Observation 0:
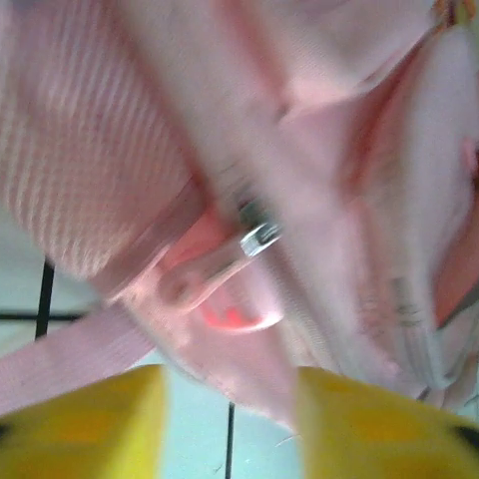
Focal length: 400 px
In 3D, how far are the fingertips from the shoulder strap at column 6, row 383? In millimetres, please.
80 mm
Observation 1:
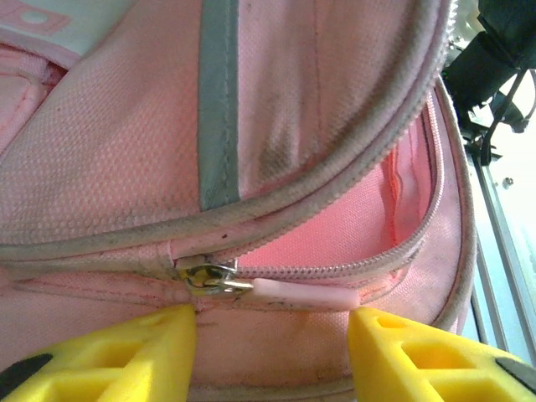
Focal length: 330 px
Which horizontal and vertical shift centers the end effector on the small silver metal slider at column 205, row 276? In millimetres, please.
left 16 mm; up 21 mm
